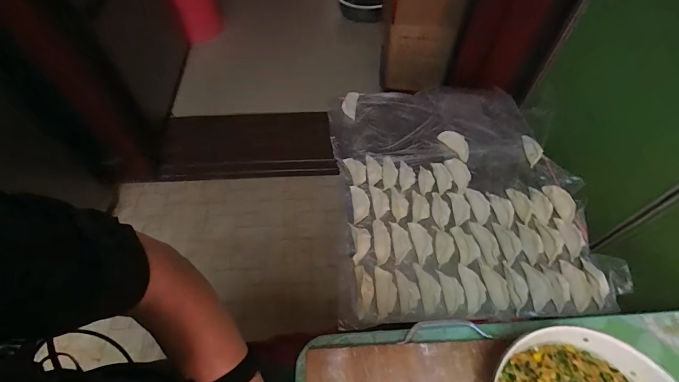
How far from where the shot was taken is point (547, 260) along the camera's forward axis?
0.517 meters

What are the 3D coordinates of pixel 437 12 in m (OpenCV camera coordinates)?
(0.310, -0.561, 1.024)

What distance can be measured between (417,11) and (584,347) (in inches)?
39.17

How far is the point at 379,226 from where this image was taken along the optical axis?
54.1 centimetres

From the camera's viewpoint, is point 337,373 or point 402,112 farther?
point 402,112

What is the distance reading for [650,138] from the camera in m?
0.840

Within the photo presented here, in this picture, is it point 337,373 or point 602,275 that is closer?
point 337,373

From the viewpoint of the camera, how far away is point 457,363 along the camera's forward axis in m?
0.393

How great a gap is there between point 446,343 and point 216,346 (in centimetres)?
27.5

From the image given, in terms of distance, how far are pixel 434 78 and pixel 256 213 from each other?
2.780 feet

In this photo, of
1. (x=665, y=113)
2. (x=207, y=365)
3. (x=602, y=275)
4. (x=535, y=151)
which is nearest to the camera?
(x=207, y=365)

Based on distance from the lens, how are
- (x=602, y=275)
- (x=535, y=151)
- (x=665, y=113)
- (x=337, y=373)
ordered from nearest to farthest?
(x=337, y=373) → (x=602, y=275) → (x=535, y=151) → (x=665, y=113)

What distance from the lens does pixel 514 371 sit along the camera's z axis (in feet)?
1.091

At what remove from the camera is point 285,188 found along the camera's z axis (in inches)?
47.55

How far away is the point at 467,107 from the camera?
714mm

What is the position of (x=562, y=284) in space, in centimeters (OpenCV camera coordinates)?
(33.7, 14.1, 49.2)

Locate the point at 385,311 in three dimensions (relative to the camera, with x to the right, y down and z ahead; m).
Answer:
(0.068, 0.176, 0.475)

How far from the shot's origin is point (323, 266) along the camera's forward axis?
99.2 centimetres

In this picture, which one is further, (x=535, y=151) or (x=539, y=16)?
(x=539, y=16)

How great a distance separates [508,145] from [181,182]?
1.077 m

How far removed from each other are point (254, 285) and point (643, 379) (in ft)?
2.776

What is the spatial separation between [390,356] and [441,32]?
105.2 cm

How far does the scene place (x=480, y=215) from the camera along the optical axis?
1.816ft
